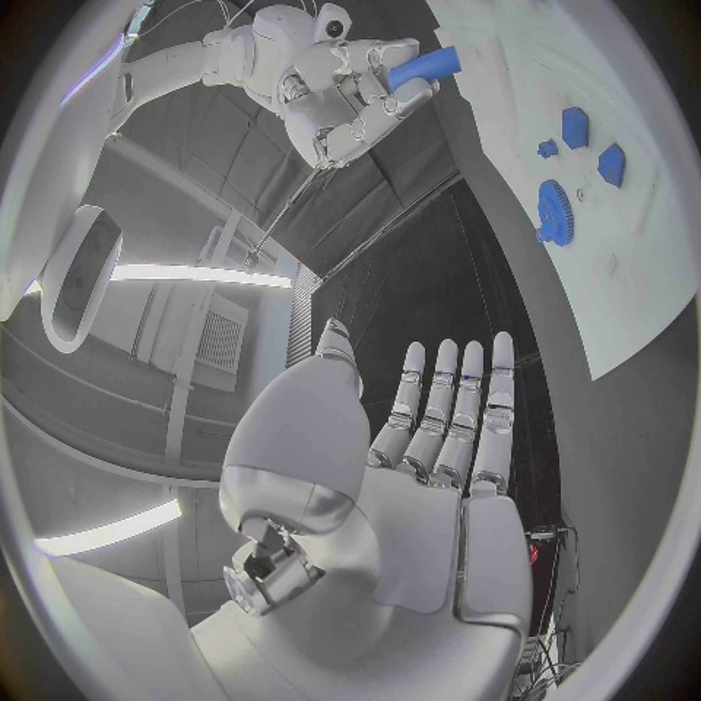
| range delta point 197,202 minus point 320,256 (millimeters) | 427 |
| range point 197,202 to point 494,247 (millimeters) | 2503 |
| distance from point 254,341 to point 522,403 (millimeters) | 1897 |
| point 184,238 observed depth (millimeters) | 1373 |
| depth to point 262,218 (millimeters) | 840 |
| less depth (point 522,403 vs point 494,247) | point 522,403 |
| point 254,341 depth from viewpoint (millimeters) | 1710 |
